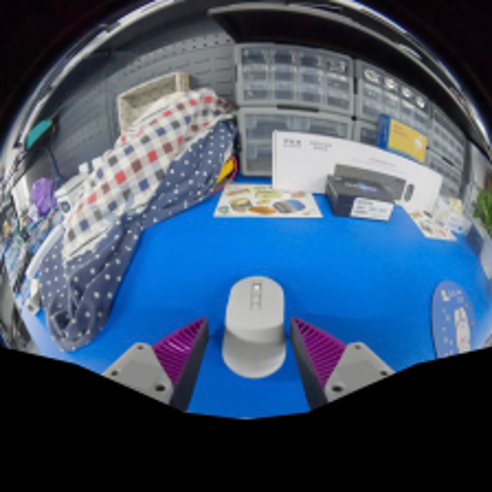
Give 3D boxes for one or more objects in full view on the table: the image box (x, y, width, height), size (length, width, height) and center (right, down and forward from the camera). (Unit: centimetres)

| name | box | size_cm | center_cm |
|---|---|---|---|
| white computer mouse | [222, 277, 64, 101] | [11.4, 6.2, 2.4] | [1.1, 8.3, 19.0] |

